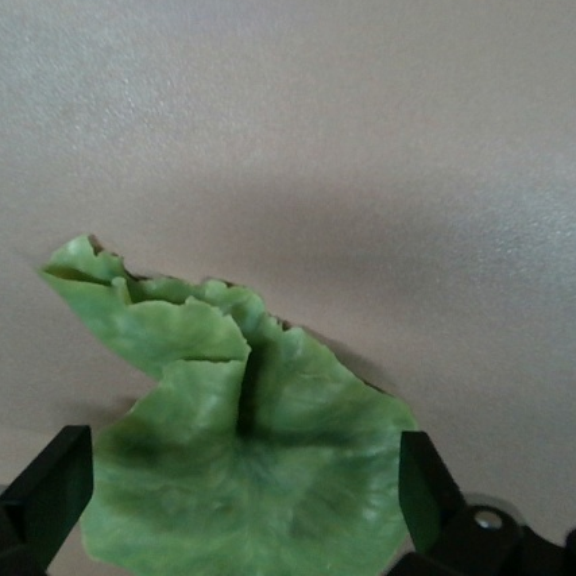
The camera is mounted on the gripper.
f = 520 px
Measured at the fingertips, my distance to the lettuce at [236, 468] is 6 mm.
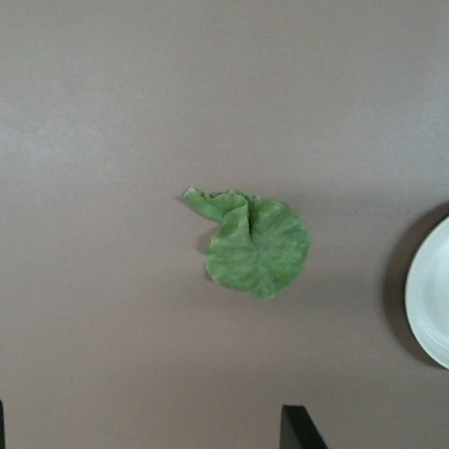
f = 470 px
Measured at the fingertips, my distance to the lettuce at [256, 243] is 356 mm.
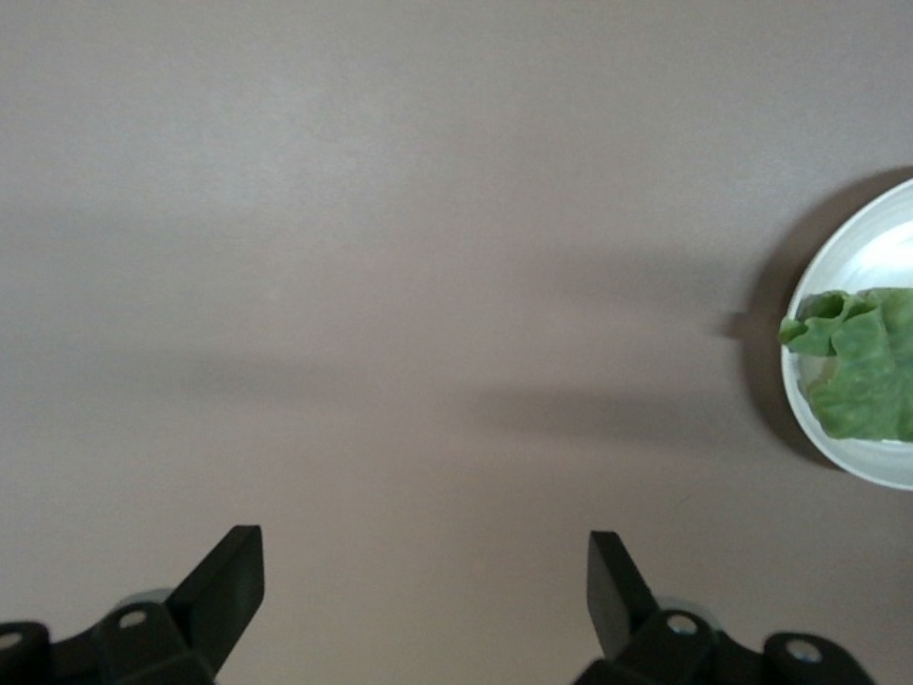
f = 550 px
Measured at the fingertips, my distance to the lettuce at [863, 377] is 310 mm.
